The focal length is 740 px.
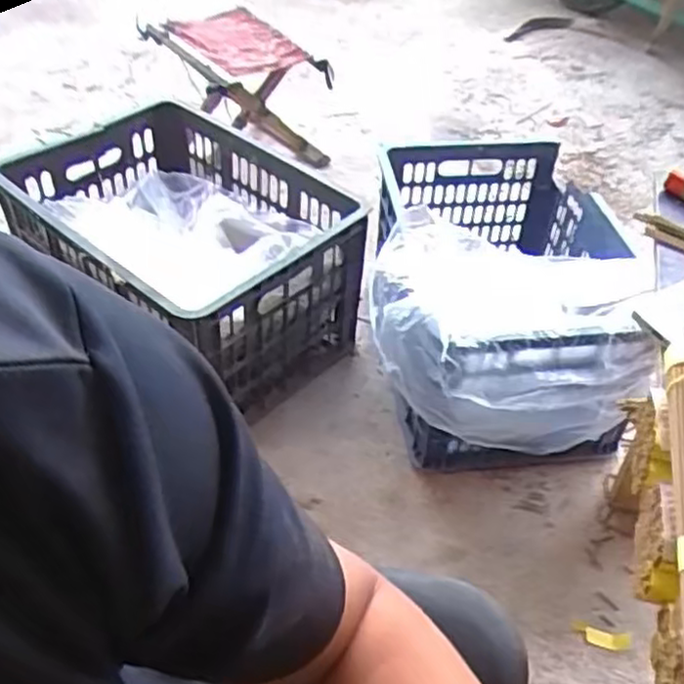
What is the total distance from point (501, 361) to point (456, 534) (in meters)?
0.269

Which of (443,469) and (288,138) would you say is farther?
(288,138)

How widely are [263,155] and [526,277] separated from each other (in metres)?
0.491

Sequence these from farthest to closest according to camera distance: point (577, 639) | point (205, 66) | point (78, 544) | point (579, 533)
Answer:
point (205, 66), point (579, 533), point (577, 639), point (78, 544)

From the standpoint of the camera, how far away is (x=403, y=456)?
3.625 ft

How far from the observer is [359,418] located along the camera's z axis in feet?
3.811

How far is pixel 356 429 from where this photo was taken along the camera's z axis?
1.143 metres

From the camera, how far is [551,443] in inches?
37.18

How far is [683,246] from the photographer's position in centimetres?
74.3

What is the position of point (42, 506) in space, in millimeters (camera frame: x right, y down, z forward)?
(-87, 48, 217)

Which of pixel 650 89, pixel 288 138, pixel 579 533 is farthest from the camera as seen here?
pixel 650 89

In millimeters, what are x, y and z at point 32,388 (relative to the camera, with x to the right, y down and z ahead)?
(-88, 13, 211)

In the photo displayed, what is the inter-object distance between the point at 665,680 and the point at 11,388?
402 mm

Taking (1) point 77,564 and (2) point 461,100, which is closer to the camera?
(1) point 77,564

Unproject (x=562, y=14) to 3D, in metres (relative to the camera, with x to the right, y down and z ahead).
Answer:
(0.629, -0.936, 2.113)

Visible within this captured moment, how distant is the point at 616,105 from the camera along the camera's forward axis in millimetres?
1844

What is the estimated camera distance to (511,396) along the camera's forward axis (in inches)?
37.07

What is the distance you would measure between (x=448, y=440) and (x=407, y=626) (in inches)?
26.96

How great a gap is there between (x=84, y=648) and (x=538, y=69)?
6.761ft

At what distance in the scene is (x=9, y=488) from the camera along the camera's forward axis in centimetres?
21.0

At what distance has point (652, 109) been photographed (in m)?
1.876

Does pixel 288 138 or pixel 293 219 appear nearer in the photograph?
pixel 293 219

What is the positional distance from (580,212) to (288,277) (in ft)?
1.546
